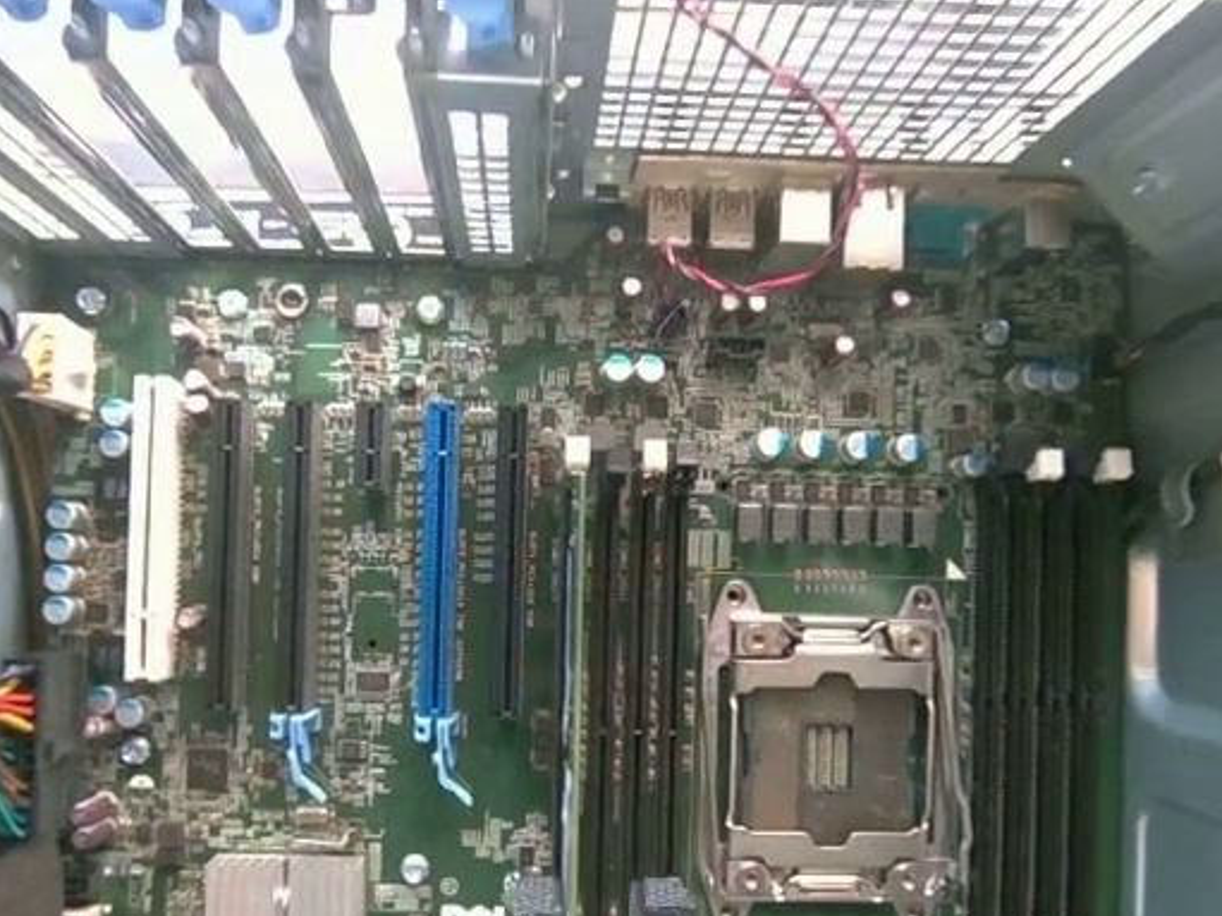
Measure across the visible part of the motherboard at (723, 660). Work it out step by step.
Real size ≈ 30.6 cm
Edges: (92, 667), (1108, 657)
Apparent size = √((1108 − 92)² + (667 − 657)²) = 1016 px
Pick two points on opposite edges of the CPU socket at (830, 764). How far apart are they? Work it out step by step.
Real size ≈ 8.5 cm
Edges: (829, 901), (833, 617)
Apparent size = √((833 − 829)² + (901 − 617)²) = 284 px
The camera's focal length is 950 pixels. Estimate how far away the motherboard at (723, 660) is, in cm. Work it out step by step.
Distance from the camera = focal length × real size / apparent size = 950 × 30.6 / 1016 = 28.6 cm
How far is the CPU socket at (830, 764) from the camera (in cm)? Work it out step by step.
Distance from the camera = focal length × real size / apparent size = 950 × 8.5 / 284 = 28.4 cm
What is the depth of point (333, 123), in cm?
19.7
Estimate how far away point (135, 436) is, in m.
0.266
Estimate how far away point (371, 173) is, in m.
0.223
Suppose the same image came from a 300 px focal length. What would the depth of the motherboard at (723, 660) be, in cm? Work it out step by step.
Distance from the camera = focal length × real size / apparent size = 300 × 30.6 / 1016 = 9.0 cm
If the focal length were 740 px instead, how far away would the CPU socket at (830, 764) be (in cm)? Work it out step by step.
Distance from the camera = focal length × real size / apparent size = 740 × 8.5 / 284 = 22.1 cm
